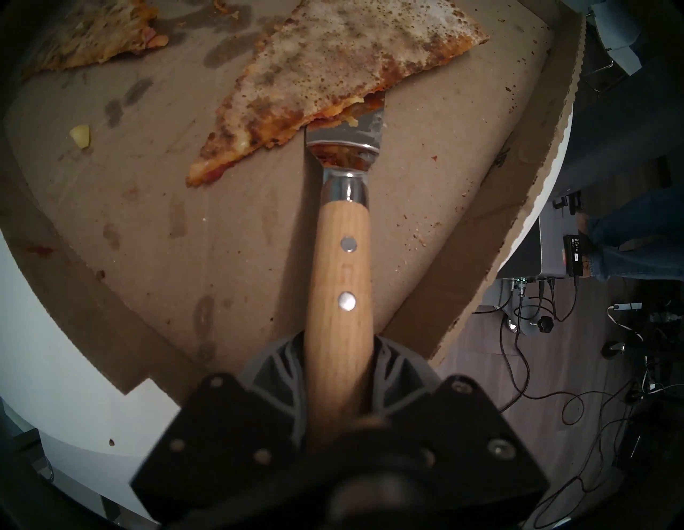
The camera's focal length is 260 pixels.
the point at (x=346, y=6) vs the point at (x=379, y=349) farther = the point at (x=346, y=6)
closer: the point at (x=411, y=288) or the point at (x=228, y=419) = the point at (x=228, y=419)
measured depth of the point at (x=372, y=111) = 14.2 cm
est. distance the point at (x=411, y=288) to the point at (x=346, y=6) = 18.5 cm
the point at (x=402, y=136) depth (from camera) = 15.1 cm
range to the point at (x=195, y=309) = 13.0 cm
